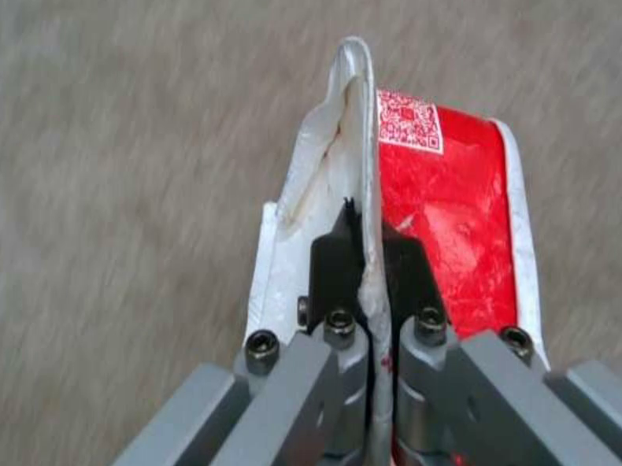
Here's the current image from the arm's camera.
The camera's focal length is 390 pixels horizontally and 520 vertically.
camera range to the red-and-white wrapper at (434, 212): 15 centimeters
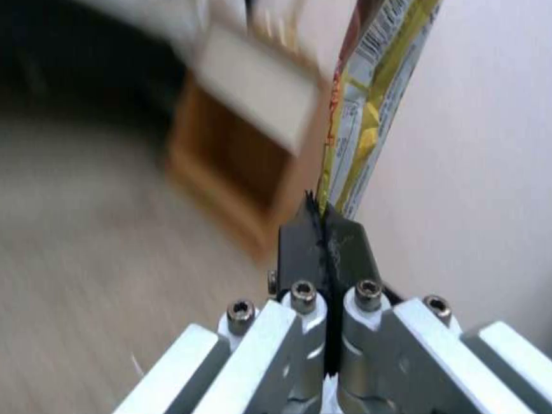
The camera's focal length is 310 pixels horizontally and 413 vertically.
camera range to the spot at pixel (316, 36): 118 centimeters
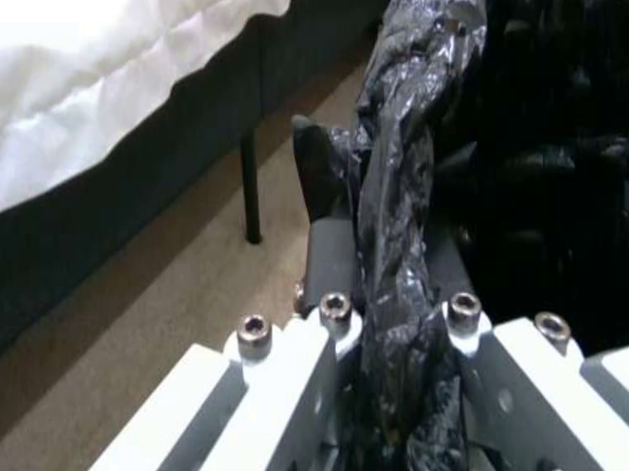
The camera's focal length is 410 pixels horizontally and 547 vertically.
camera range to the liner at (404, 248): 10 centimeters
